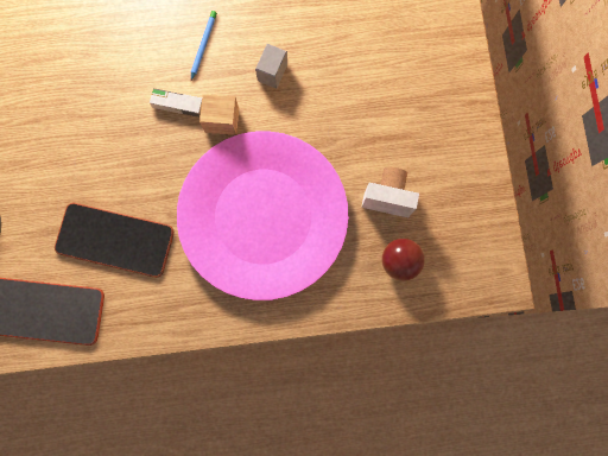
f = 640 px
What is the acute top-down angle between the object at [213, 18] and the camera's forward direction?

~17°.

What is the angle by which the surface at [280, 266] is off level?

~18°.

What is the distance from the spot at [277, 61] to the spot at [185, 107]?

~14.3 centimetres.

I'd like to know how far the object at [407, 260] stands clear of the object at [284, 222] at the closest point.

~5.5 centimetres.

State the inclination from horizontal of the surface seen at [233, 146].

~23°.

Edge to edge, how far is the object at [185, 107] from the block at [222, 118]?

~0.6 centimetres.

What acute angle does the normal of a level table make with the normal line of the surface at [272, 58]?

~0°.

